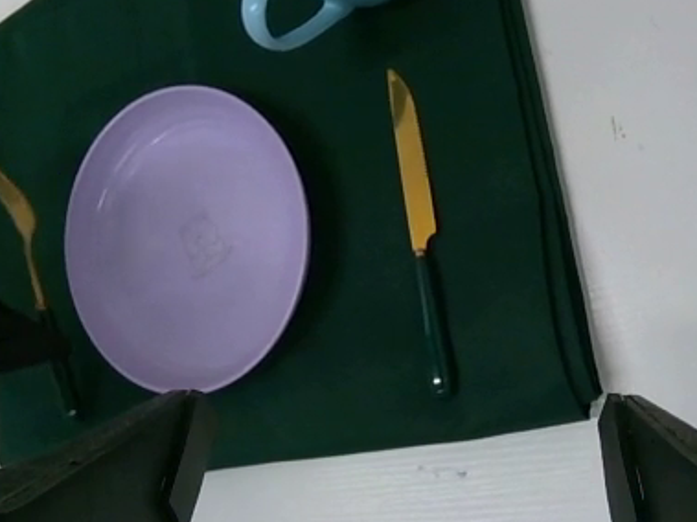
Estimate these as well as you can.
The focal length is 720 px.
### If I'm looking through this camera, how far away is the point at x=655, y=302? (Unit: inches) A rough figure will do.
14

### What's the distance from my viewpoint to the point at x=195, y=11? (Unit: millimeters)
510

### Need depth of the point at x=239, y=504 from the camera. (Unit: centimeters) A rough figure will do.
49

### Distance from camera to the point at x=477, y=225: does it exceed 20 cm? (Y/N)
Y

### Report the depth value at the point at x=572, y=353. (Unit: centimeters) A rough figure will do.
37

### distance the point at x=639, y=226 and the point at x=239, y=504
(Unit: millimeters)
316

